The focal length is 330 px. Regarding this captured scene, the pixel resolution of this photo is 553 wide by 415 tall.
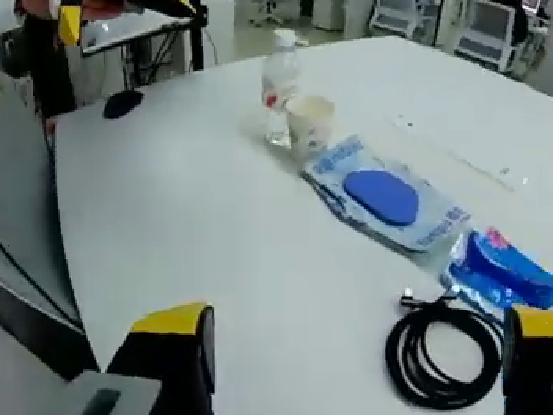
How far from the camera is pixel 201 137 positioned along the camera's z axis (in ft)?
1.80

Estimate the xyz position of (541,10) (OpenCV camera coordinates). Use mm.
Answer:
(2468, -1872, 1993)

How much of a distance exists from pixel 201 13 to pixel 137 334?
2.979 ft

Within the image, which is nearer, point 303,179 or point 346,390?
point 346,390

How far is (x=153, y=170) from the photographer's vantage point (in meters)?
0.48

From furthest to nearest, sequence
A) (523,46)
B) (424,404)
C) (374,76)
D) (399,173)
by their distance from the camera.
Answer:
(523,46)
(374,76)
(399,173)
(424,404)

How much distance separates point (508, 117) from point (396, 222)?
1.586ft

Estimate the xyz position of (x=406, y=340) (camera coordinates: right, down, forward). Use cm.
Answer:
(10.8, 12.3, 26.4)

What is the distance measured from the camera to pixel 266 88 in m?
0.47

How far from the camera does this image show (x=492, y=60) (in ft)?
6.54

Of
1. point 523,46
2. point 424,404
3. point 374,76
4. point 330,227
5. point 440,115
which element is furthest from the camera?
point 523,46

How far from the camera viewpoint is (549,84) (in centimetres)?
108.6

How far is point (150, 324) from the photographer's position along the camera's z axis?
0.10 m

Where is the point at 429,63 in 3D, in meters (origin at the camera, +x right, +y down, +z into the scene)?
(0.453, -0.434, 0.857)

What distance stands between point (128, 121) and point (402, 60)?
30.64 inches

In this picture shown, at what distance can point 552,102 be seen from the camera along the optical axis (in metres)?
0.67

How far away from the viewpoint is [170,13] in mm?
317

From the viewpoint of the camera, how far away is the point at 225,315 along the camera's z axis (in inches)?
12.06

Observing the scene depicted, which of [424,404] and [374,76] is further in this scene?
[374,76]

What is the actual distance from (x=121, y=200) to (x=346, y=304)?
1.067 ft

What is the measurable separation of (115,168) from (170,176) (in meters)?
0.11

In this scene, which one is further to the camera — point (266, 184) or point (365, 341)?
point (266, 184)

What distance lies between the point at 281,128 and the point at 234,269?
0.24 metres
